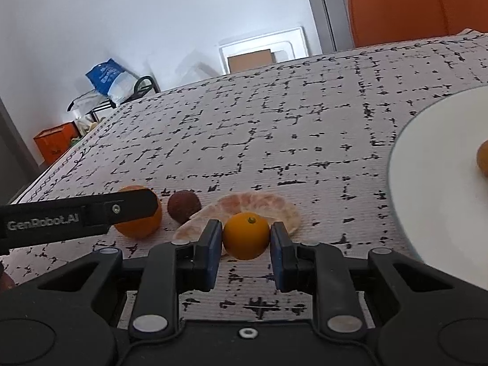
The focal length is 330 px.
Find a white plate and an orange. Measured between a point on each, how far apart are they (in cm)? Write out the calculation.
White plate: pixel (444, 207), depth ≈ 16.0 cm
Orange: pixel (247, 233), depth ≈ 12.4 cm
Gap in the image plane ≈ 10.9 cm
Depth gap = 16.0 - 12.4 = 3.6 cm
Distance = sqrt(gap in the image plane^2 + depth gap^2) = sqrt(10.9^2 + 3.6^2) = 11.5 cm
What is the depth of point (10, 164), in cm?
220.1
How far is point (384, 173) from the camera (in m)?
0.22
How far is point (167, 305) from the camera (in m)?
0.06
